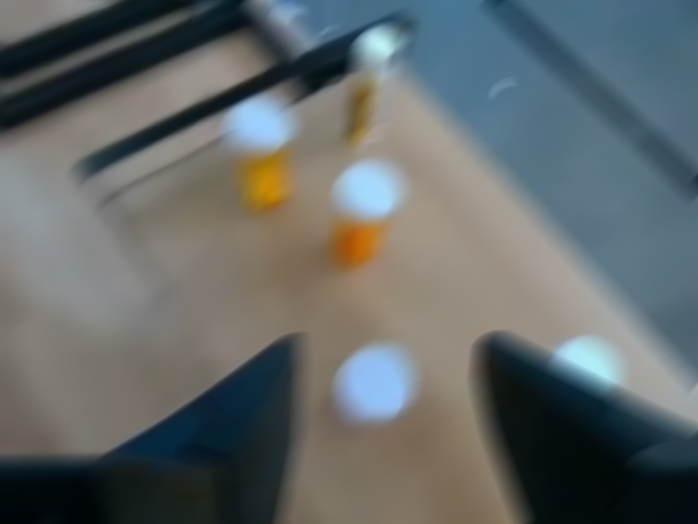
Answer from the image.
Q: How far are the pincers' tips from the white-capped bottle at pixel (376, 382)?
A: 7.2 centimetres.
